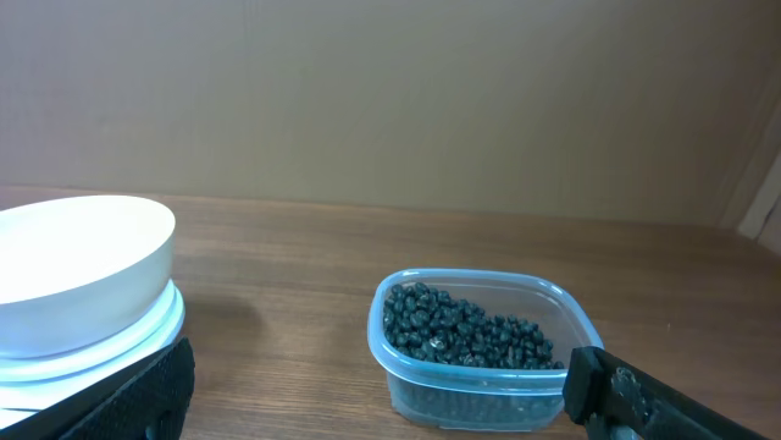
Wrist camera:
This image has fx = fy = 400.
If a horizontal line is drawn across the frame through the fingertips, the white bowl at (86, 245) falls above it.
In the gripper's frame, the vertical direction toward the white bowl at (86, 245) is down.
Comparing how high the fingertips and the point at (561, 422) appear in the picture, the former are higher.
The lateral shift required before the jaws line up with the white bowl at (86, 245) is 11 inches left.
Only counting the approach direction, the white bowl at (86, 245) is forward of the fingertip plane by 10 inches.
